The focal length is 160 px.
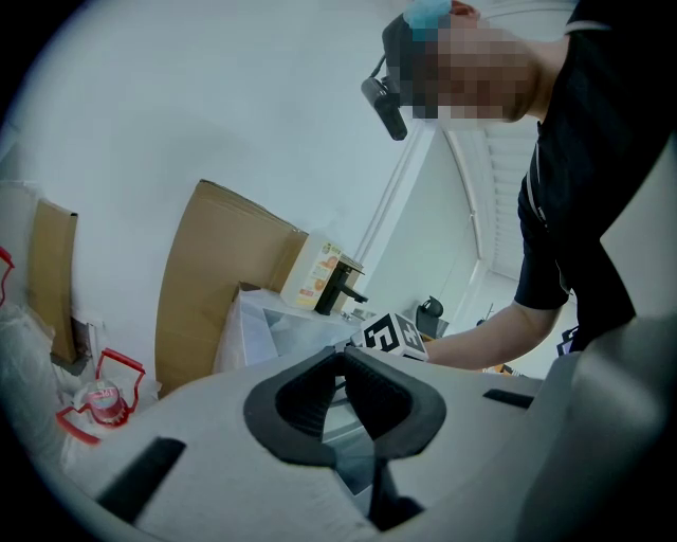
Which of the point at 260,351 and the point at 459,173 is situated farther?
the point at 459,173

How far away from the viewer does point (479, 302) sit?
117.34 inches

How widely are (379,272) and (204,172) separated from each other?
1.021 m

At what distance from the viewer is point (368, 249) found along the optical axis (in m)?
0.657

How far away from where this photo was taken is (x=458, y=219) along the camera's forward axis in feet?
5.609

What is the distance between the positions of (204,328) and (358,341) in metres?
0.454

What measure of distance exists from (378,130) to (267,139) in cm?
46.1

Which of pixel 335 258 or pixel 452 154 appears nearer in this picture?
pixel 335 258

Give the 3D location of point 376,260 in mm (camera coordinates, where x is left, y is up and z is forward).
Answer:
(-168, 35, 696)

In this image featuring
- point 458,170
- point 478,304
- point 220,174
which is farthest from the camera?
point 478,304

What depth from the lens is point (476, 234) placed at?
247.2cm

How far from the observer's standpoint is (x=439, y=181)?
1.227 metres

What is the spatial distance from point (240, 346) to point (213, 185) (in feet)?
1.255

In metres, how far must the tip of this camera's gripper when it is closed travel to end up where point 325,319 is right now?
0.360

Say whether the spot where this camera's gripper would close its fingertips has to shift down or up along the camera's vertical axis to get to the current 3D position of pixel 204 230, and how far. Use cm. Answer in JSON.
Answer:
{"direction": "up", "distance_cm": 15.2}

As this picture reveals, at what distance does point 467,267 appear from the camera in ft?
8.268

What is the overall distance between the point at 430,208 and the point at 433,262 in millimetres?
578

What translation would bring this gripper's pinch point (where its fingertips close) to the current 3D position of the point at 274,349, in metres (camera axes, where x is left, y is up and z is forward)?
(0.107, -0.073, 0.113)

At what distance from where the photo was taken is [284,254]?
0.461 meters

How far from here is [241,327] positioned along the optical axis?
0.748 ft

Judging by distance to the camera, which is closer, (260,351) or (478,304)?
(260,351)

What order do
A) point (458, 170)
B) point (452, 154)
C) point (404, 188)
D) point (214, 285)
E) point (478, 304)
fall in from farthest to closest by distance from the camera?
point (478, 304), point (458, 170), point (452, 154), point (404, 188), point (214, 285)

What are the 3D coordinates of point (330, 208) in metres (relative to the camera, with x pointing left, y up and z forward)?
(0.027, 0.211, 0.530)

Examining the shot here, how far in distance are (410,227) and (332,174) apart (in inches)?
33.75

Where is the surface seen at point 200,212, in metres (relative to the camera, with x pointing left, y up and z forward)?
(0.346, 0.142, 0.314)

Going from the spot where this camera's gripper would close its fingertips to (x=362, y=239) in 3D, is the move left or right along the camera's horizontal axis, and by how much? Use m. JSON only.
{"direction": "right", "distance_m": 0.091}

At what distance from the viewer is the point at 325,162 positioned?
46.6 cm
